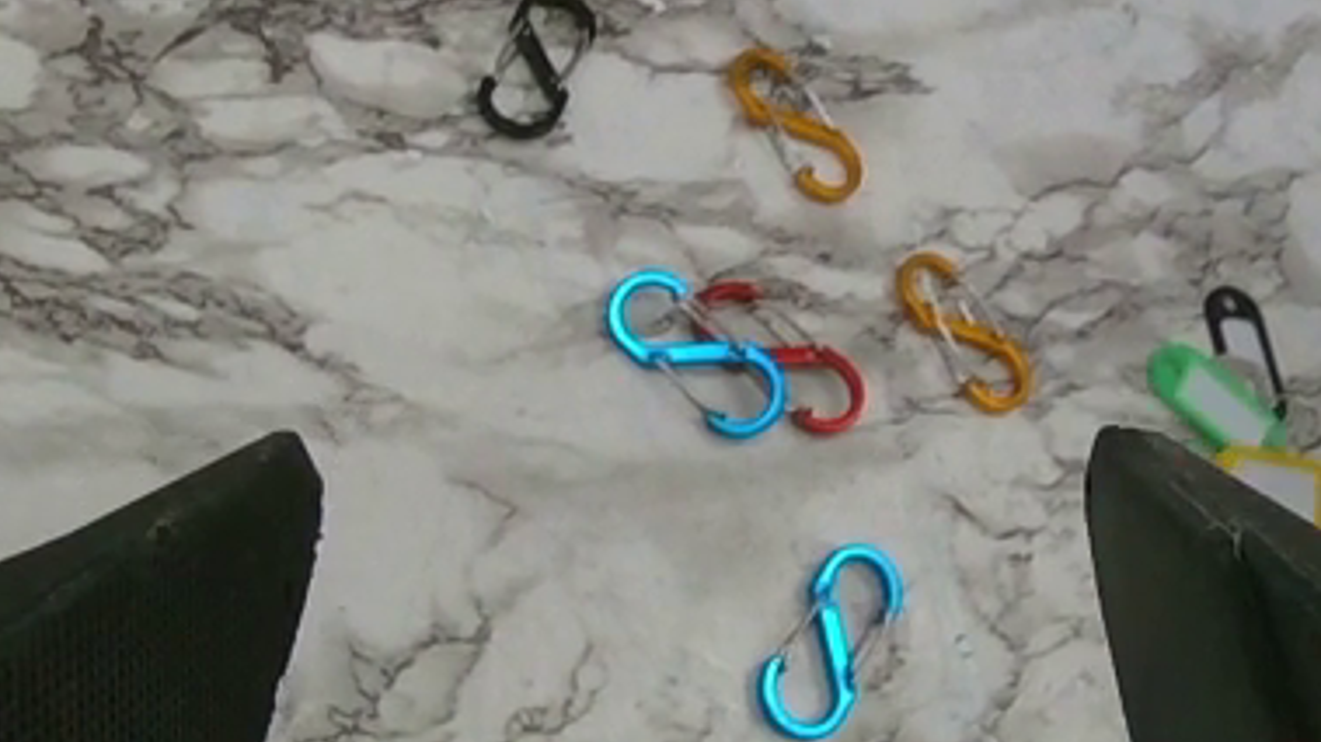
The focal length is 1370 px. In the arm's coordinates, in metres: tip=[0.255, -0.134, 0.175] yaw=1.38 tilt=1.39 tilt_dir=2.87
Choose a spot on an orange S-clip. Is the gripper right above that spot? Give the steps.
Orange S-clip: pixel (792, 113)
Going straight down, the gripper lands at: (415, 734)
Error right in the picture ≈ 0.087 m
Error up in the picture ≈ 0.179 m
Picture right, in the arm's axes = (cos(yaw), sin(yaw)) = (cos(1.38), sin(1.38)) = (0.190, 0.982)
Picture up, in the arm's axes = (-sin(yaw), cos(yaw)) = (-0.982, 0.190)
Move = error right × picture right + error up × picture up = 0.087 × (0.190, 0.982) + 0.179 × (-0.982, 0.190) = (-0.159, 0.119) m
New position = tip + move = (0.255, -0.134) + (-0.159, 0.119) = (0.096, -0.015) m
Distance to move = √((-0.159)² + 0.119²) = 0.199 m
Lined up (within 0.02 m)? 0.199 ≥ 0.02, so no
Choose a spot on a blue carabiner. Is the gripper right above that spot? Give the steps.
Blue carabiner: pixel (838, 653)
Going straight down, the gripper lands at: (415, 734)
Error right in the picture ≈ 0.096 m
Error up in the picture ≈ 0.025 m
Picture right, in the arm's axes = (cos(yaw), sin(yaw)) = (cos(1.38), sin(1.38)) = (0.190, 0.982)
Picture up, in the arm's axes = (-sin(yaw), cos(yaw)) = (-0.982, 0.190)
Move = error right × picture right + error up × picture up = 0.096 × (0.190, 0.982) + 0.025 × (-0.982, 0.190) = (-0.006, 0.099) m
New position = tip + move = (0.255, -0.134) + (-0.006, 0.099) = (0.249, -0.035) m
Distance to move = √((-0.006)² + 0.099²) = 0.099 m
Lined up (within 0.02 m)? 0.099 ≥ 0.02, so no
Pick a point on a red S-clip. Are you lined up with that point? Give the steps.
Red S-clip: pixel (792, 343)
Going straight down, the gripper lands at: (415, 734)
Error right in the picture ≈ 0.087 m
Error up in the picture ≈ 0.107 m
Picture right, in the arm's axes = (cos(yaw), sin(yaw)) = (cos(1.38), sin(1.38)) = (0.190, 0.982)
Picture up, in the arm's axes = (-sin(yaw), cos(yaw)) = (-0.982, 0.190)
Move = error right × picture right + error up × picture up = 0.087 × (0.190, 0.982) + 0.107 × (-0.982, 0.190) = (-0.089, 0.106) m
New position = tip + move = (0.255, -0.134) + (-0.089, 0.106) = (0.166, -0.028) m
Distance to move = √((-0.089)² + 0.106²) = 0.138 m
Lined up (within 0.02 m)? 0.138 ≥ 0.02, so no
